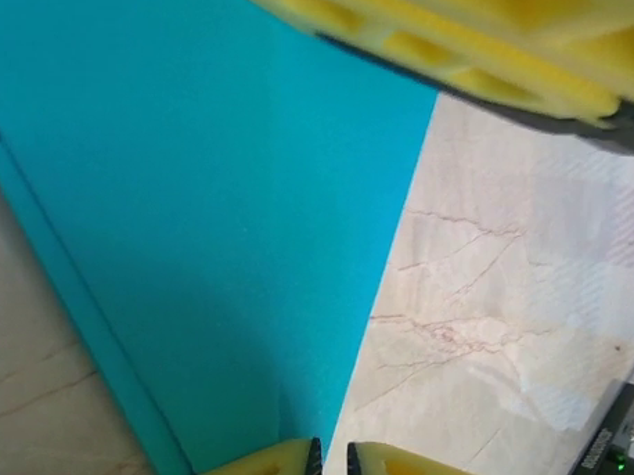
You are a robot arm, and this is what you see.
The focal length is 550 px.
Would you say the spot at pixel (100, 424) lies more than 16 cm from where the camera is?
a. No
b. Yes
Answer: a
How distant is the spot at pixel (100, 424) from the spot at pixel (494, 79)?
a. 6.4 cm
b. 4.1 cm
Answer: a
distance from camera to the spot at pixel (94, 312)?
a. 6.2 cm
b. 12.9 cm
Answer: a
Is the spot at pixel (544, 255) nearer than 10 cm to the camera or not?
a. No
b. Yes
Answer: a
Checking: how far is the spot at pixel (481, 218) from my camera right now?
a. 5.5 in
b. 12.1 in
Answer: a
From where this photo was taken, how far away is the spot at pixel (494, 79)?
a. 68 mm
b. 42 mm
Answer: a
